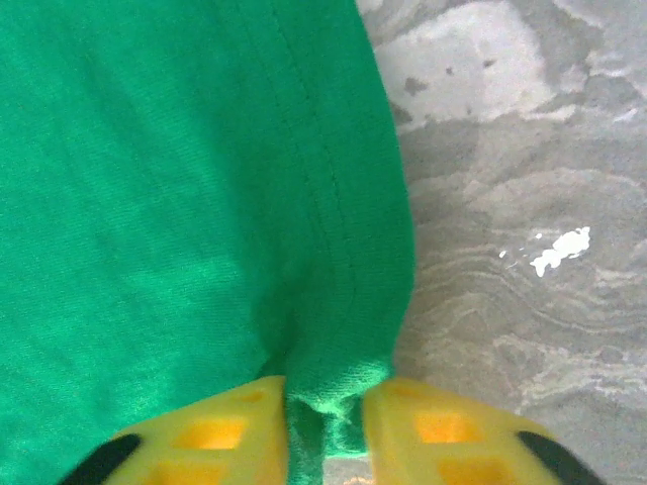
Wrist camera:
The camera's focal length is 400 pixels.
Input: Quick one: point [307, 125] or point [191, 386], which is farther out from the camera?
Output: Point [191, 386].
Input: How far away does point [228, 328] sit from the point where this was shot?
Output: Approximately 90 millimetres.
Input: What's the length of the vector from point [387, 342] to point [35, 358]?
Output: Approximately 95 millimetres.
Input: Estimate the camera's range to point [35, 358].
Output: Approximately 105 millimetres.
